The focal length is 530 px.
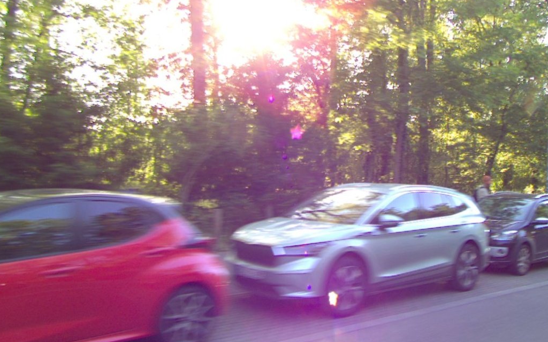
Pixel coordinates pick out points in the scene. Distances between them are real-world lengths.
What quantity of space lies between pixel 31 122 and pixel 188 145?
3.00 meters

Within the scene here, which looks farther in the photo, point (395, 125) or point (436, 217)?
point (395, 125)

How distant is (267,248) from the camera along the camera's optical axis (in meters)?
6.39

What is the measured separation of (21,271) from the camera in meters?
4.18

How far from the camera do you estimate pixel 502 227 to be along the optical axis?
983cm

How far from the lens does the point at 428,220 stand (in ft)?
24.9

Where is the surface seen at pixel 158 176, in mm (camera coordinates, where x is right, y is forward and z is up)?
(-2956, 13728, -126)

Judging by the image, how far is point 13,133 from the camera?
387 inches

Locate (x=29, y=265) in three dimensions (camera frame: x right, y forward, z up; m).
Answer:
(-1.91, 4.20, -0.71)

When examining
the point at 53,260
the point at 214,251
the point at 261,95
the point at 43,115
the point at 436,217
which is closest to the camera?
the point at 53,260

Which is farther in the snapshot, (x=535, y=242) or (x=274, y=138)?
(x=274, y=138)

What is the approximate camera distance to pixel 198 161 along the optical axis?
11.9 metres

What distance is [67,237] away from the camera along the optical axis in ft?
14.5

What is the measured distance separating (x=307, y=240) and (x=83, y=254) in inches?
106

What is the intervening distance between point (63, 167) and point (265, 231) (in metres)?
4.38

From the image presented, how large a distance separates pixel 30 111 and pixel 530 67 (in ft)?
54.3

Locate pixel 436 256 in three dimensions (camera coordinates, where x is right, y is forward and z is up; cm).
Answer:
(238, 764, -121)

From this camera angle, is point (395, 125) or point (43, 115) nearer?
point (43, 115)

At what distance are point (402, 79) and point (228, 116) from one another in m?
7.25

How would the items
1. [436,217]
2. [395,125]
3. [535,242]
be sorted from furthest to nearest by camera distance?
[395,125], [535,242], [436,217]

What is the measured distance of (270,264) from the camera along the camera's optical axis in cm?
643

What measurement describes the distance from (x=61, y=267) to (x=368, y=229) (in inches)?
149

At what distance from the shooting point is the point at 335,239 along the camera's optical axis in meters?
6.37
